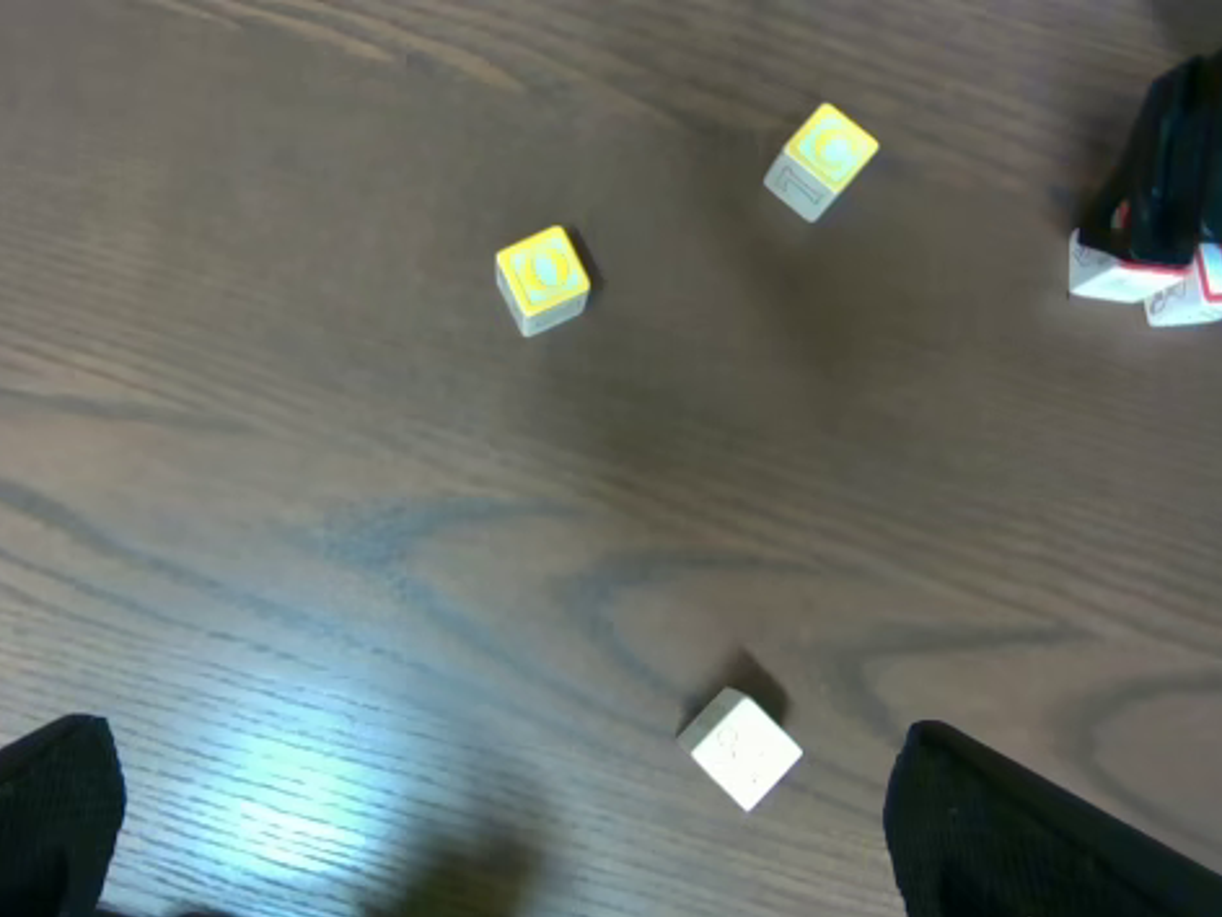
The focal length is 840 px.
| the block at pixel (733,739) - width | 1.3 in |
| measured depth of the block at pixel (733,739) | 12.2 in |
